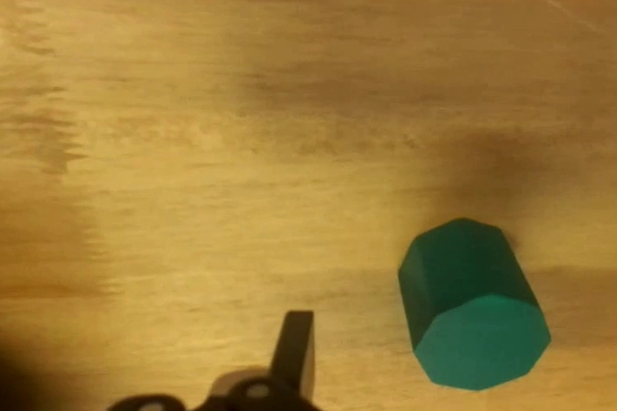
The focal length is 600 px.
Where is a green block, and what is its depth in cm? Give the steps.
Pixel: (478, 331)
Edge pixels: (434, 228), (500, 384)
Span in pixels = √((500 - 434)² + (384 - 228)²) = 169 px
Actual span ≈ 5.1 cm
Distance from the camera = focal length × actual span / span in pixels = 600 × 5.1 / 169 = 18.1 cm
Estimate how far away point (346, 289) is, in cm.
20.4
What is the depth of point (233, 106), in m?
0.163
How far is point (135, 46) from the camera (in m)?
0.152
